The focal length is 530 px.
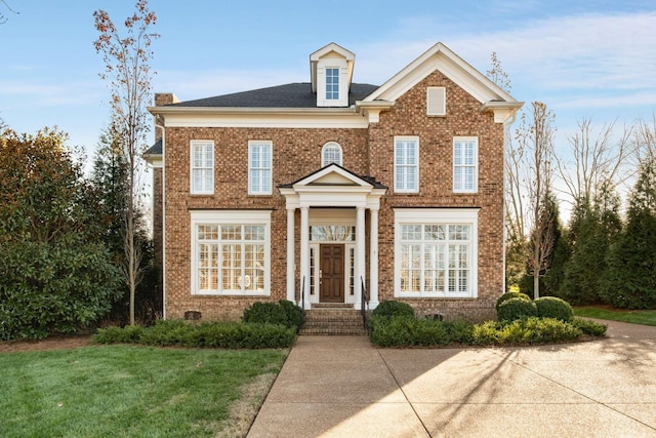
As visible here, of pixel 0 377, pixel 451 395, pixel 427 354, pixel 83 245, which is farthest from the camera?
pixel 83 245

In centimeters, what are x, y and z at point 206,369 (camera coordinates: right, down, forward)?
(-229, 284, 1003)

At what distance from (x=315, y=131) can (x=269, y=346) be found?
808 cm

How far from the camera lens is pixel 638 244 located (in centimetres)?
2066

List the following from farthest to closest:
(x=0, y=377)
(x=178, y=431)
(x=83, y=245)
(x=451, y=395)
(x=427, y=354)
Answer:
(x=83, y=245) → (x=427, y=354) → (x=0, y=377) → (x=451, y=395) → (x=178, y=431)

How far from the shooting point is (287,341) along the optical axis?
42.1ft

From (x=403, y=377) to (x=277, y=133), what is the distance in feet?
35.4

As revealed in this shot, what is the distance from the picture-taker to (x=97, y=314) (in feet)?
52.1

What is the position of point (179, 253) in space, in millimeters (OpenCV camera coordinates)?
(-5019, 1181, 18016)

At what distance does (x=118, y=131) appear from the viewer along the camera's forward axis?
1641 centimetres

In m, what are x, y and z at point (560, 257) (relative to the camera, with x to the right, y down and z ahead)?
(11.11, 1.86, 25.44)

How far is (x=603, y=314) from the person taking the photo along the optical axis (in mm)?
20656

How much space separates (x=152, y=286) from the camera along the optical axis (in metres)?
19.8

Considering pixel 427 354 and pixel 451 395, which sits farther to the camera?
pixel 427 354

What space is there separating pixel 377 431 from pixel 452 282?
38.6 feet

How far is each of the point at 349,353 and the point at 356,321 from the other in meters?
4.02

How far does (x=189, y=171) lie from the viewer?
18.1 m

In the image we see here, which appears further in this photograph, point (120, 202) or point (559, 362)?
point (120, 202)

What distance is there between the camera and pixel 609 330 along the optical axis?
15.7 m

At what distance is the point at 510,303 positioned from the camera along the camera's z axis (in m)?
14.9

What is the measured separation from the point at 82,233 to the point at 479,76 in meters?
13.4

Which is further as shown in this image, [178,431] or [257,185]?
[257,185]

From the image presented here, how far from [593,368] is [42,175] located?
15.1m
